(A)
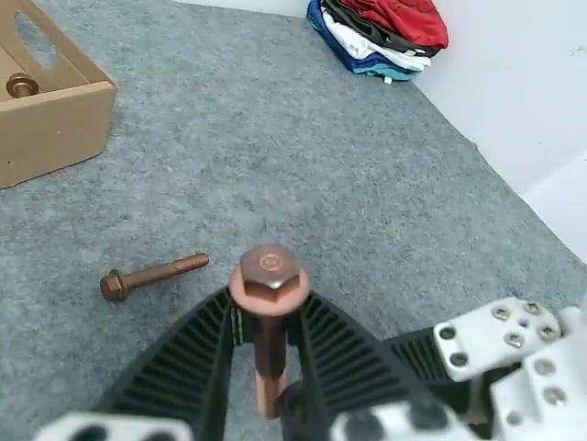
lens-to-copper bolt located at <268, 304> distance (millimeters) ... 106
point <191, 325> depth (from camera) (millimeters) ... 105
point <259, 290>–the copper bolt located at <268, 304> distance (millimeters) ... 5
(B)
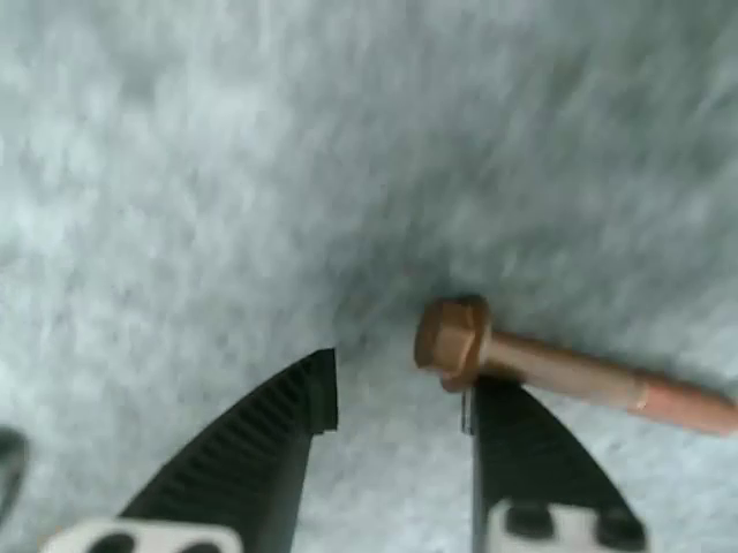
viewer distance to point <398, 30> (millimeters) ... 86
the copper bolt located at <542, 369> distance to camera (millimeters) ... 112
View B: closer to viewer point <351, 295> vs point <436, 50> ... point <436, 50>
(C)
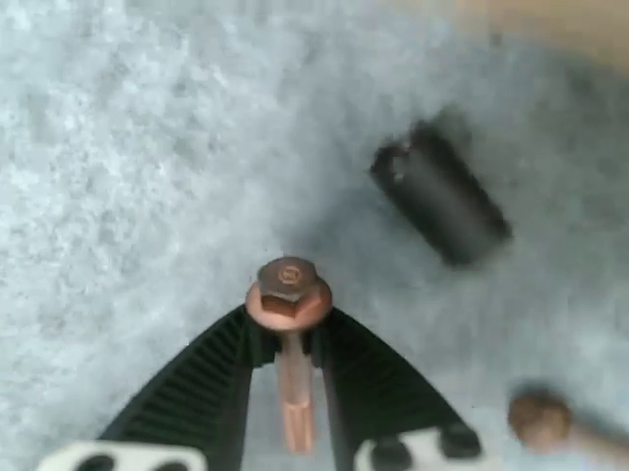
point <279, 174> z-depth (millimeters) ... 116
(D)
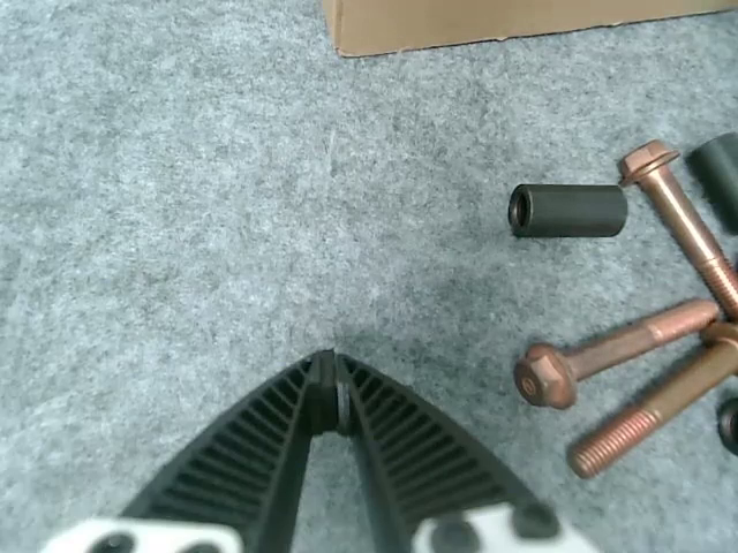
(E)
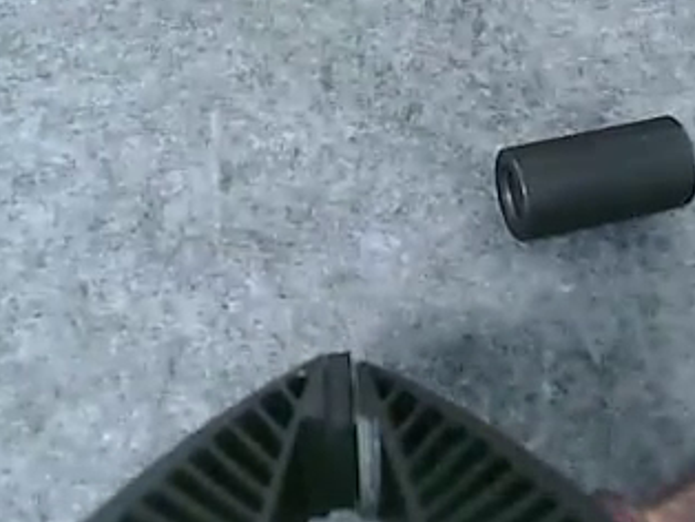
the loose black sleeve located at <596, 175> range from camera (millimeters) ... 179
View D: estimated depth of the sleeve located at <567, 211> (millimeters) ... 170
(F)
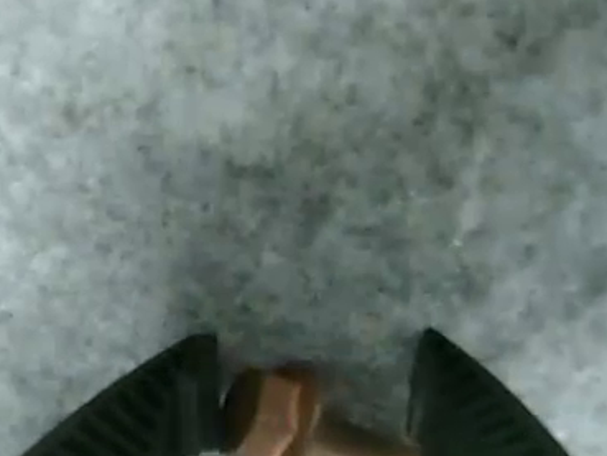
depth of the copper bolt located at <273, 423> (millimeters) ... 106
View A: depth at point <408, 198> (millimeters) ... 487
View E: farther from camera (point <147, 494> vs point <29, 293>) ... point <29, 293>
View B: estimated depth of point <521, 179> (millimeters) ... 96
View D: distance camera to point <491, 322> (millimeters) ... 172
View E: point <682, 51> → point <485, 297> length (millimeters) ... 73
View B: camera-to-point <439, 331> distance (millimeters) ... 107
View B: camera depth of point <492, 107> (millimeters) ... 90
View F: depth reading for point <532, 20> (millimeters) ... 105
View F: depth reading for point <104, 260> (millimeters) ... 112
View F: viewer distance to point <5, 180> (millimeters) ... 106
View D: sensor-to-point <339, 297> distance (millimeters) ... 168
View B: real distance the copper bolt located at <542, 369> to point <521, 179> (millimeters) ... 42
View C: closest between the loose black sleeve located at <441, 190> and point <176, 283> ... loose black sleeve located at <441, 190>
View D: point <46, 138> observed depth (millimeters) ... 174
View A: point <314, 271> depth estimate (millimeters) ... 353
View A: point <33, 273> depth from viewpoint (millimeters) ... 248
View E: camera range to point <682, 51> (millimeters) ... 209
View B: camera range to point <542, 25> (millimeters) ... 83
